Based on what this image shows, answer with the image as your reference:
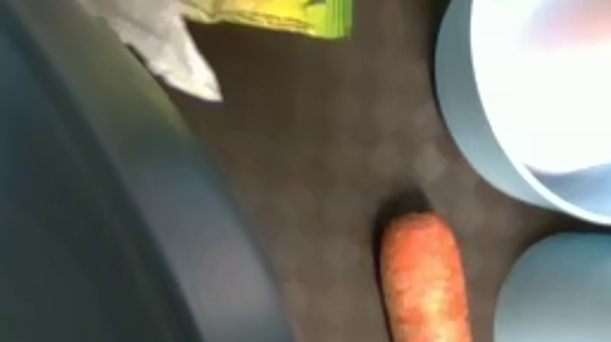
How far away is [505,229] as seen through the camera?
30.1 cm

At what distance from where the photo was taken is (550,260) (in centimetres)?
28.8

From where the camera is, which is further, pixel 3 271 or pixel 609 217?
pixel 609 217

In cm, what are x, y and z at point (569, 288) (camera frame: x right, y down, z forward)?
(9.4, 4.2, 26.9)

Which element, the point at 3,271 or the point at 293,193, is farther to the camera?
the point at 293,193

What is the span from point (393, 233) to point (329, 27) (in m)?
0.073

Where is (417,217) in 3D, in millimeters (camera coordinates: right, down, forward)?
(39, 16, 266)

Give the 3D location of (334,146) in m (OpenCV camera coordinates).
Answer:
(0.010, -0.008, 0.279)

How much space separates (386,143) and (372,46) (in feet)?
0.118

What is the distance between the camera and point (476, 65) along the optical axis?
25.0cm

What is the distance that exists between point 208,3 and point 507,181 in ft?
0.389

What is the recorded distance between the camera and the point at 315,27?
262mm

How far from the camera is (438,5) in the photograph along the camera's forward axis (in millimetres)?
301

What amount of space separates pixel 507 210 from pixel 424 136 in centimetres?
4.6

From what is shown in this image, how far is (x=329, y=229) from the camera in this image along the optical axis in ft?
0.901

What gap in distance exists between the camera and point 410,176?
0.288m

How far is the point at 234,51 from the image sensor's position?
0.270 m

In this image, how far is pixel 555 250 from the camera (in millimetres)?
293
